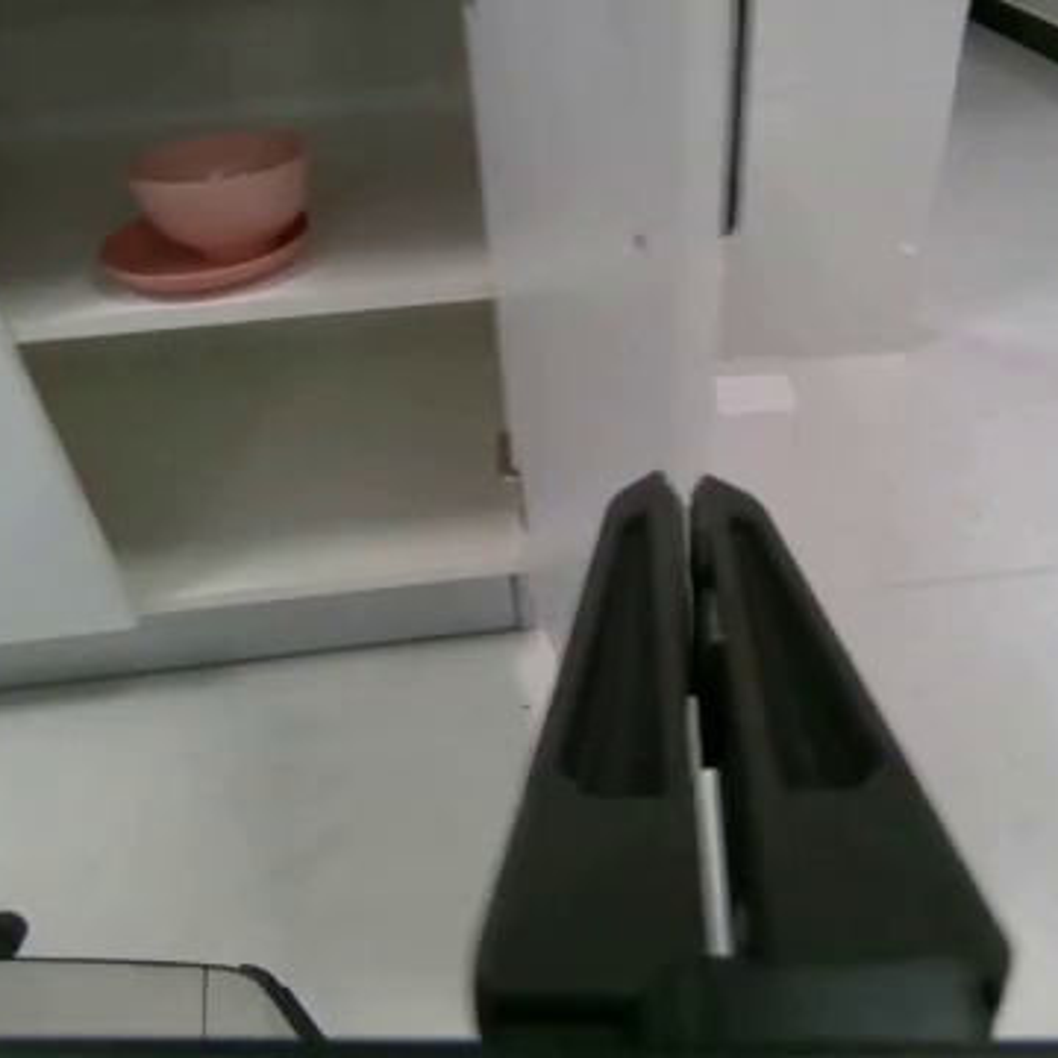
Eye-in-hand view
Q1. Does the bowl seen at (x=221, y=186) fit in 5.3 centimeters of space side to side? Return a boolean.
A1. False

